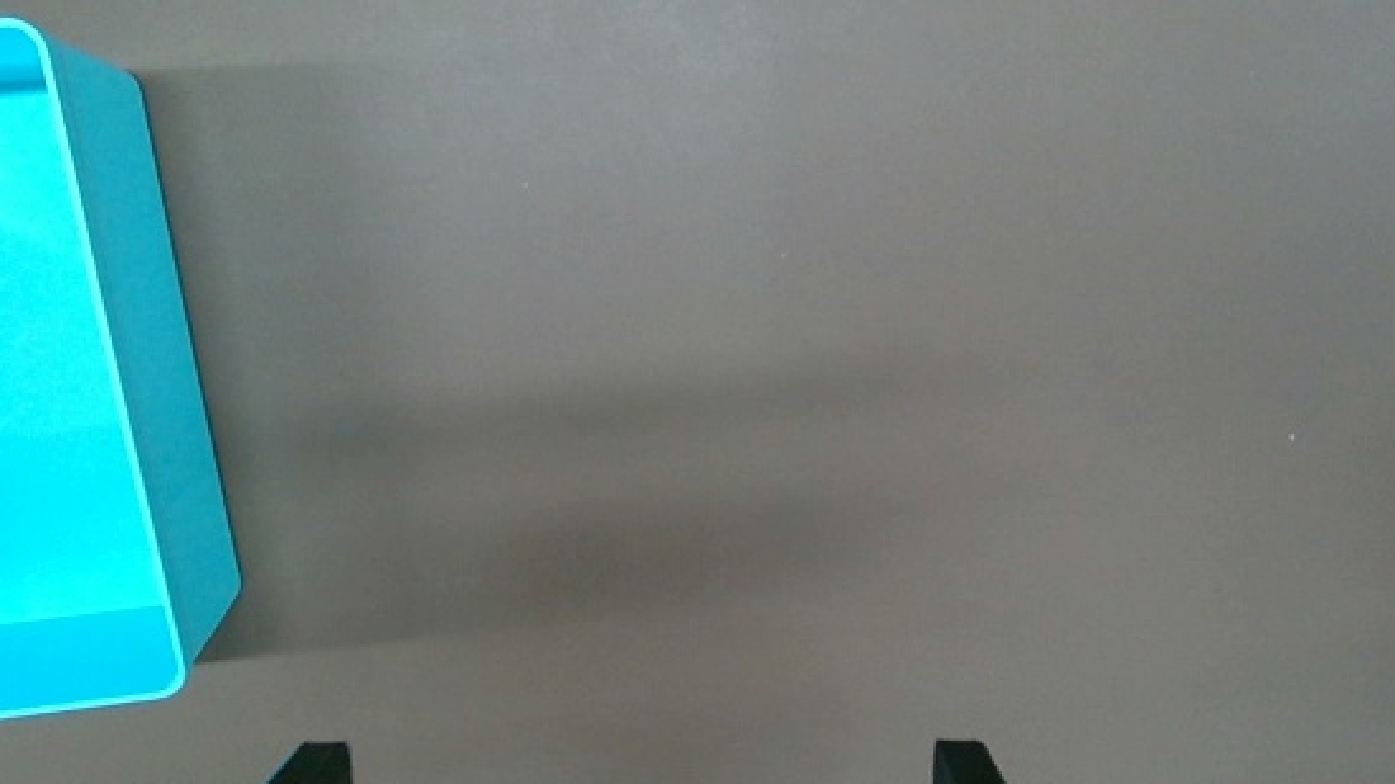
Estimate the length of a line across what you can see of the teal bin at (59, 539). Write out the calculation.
True size ≈ 32.0 cm
Edges: (64, 46), (64, 709)
Size in the image = 709 - 46 = 663 px
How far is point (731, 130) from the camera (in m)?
0.545
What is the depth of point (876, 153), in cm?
55.4
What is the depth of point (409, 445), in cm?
56.9
